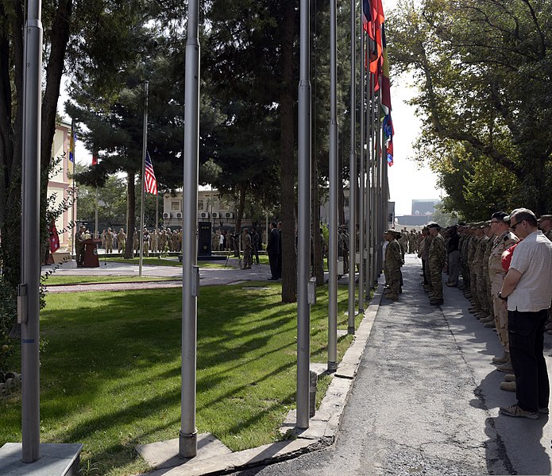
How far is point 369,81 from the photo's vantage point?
17656 millimetres

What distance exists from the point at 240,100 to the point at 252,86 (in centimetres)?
134

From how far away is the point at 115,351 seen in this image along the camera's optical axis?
9.11 meters

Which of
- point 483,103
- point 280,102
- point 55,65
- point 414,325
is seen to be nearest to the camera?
point 55,65

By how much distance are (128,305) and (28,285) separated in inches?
424

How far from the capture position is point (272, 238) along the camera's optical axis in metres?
22.5

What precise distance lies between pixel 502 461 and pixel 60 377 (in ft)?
16.6

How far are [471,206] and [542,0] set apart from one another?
22148 mm

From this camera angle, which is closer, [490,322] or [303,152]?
[303,152]

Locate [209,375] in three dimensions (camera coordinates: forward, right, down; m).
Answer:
(7.60, -0.82, 1.69)

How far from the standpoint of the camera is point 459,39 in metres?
26.7

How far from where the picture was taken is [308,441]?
208 inches

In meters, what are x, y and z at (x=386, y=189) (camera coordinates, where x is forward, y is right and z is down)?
(33.31, 5.97, -2.62)

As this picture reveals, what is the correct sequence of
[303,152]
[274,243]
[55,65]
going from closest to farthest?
[303,152] → [55,65] → [274,243]

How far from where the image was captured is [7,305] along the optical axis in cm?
643

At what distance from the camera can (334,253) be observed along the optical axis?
8.40 metres

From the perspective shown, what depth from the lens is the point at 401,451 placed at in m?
5.19

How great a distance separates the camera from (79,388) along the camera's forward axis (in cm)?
687

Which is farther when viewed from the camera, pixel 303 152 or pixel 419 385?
pixel 419 385

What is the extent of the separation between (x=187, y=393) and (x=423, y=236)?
20.6 m

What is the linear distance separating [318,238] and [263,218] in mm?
50813

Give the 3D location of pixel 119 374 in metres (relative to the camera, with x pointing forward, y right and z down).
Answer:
(7.61, -1.93, 1.69)
